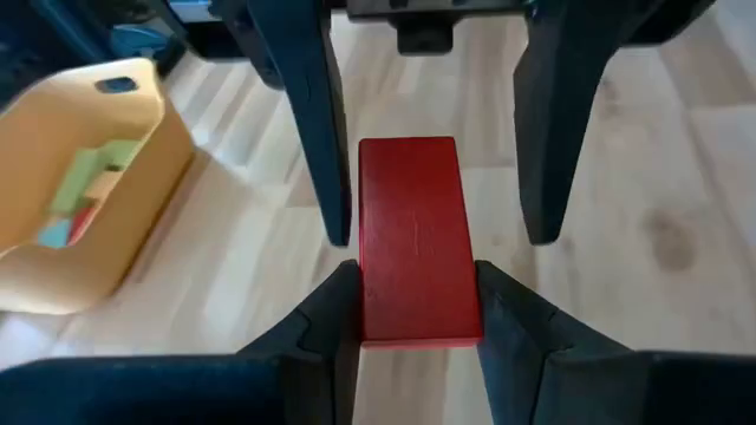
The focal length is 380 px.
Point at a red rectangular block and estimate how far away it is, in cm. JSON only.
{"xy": [416, 236], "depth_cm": 10.0}
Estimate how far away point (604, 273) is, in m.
0.193
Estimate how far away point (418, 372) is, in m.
0.190
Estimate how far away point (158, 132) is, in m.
0.302
